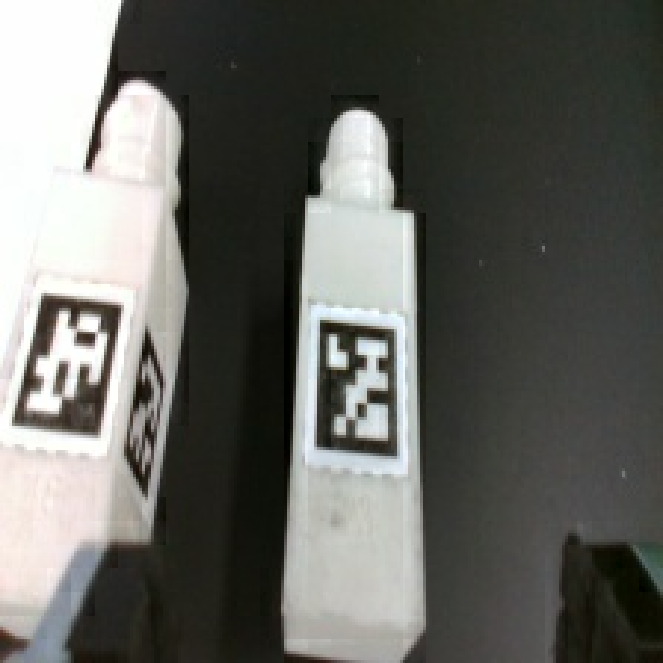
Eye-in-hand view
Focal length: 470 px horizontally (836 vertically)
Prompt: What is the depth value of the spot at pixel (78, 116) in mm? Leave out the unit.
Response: 167

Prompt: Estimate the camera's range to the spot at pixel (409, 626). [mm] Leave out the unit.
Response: 97

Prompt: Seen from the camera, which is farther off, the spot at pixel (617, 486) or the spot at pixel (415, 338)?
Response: spot at pixel (617, 486)

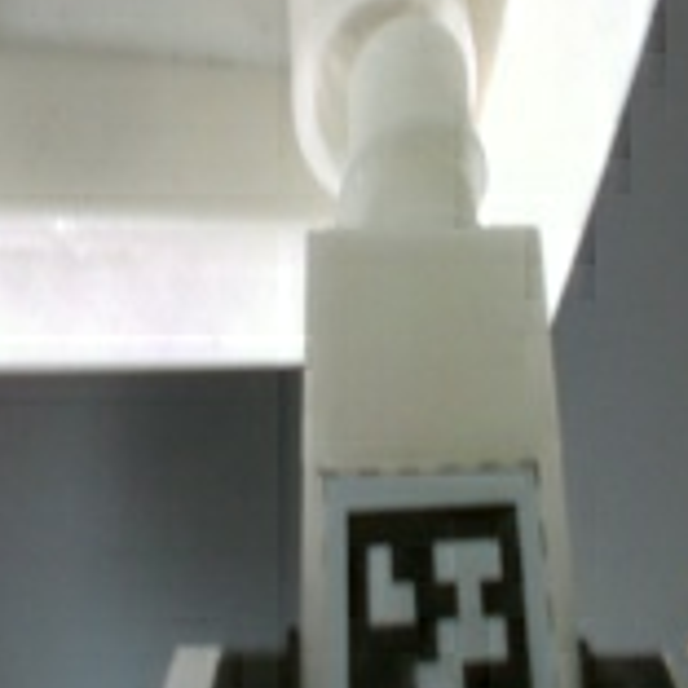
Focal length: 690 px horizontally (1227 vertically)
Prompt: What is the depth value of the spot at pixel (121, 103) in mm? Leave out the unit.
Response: 144

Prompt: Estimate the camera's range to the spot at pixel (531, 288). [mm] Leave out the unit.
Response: 82

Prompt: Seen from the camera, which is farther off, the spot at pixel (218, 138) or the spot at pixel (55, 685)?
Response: spot at pixel (55, 685)

